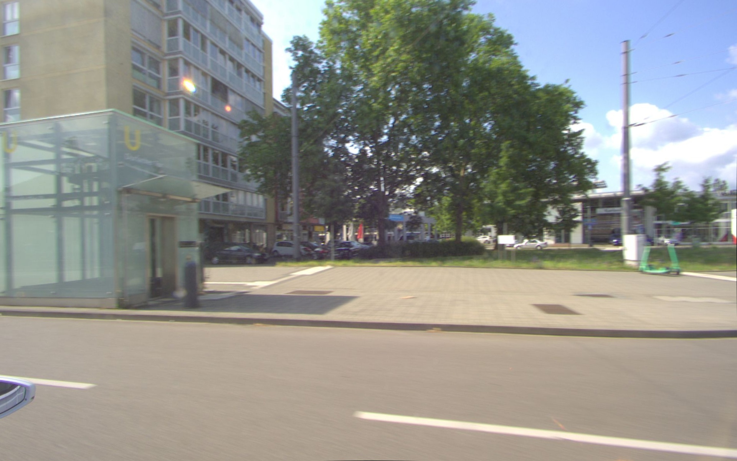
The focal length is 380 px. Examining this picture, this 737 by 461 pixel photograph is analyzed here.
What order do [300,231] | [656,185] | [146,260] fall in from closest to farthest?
[146,260] < [656,185] < [300,231]

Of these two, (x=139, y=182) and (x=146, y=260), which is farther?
(x=146, y=260)

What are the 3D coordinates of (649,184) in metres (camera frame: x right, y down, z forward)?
(17.03, -3.12, 22.90)

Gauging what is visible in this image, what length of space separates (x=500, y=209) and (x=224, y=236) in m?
24.8

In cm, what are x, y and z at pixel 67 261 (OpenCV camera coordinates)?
(-705, 53, 881)

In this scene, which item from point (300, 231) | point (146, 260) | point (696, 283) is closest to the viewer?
point (146, 260)

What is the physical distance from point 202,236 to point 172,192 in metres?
23.0

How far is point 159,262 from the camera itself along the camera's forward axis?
1047 centimetres

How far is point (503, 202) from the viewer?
19.2 meters

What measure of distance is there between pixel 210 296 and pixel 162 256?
1.74 meters

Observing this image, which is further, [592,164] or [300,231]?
[300,231]

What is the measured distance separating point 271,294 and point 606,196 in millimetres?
58209

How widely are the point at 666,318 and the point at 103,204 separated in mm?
11941

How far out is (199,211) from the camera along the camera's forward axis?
28714 mm

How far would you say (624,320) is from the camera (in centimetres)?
682

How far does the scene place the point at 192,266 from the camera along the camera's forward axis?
12.0 metres

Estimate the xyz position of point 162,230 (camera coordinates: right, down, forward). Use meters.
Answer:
(-5.74, -0.19, 10.46)

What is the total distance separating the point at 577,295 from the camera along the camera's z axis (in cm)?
1031

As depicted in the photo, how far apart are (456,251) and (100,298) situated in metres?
26.9

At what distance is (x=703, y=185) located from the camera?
35548 millimetres

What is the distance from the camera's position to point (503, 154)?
1883cm

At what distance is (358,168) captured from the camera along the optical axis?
3137 centimetres

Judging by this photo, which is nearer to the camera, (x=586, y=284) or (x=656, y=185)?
(x=586, y=284)
